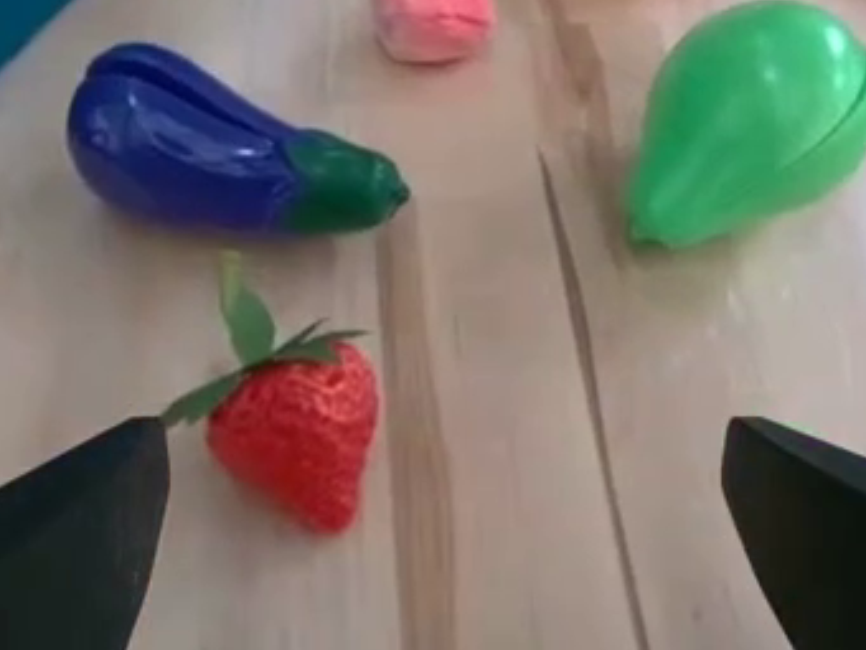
Sweeping upward from the bottom border of the picture, would the purple eggplant seen at (222, 143) be reached before the red strawberry seen at (298, 435)?
1: no
2: yes
1
If the red strawberry seen at (298, 435) were shoved to the left across the picture, would it head toward the middle or the edge?
1: the edge
2: the middle
1
To tow the red strawberry seen at (298, 435) closer to the centre of the photo, which side of it should the rope be tied to, right or left?
1: right
2: left
1
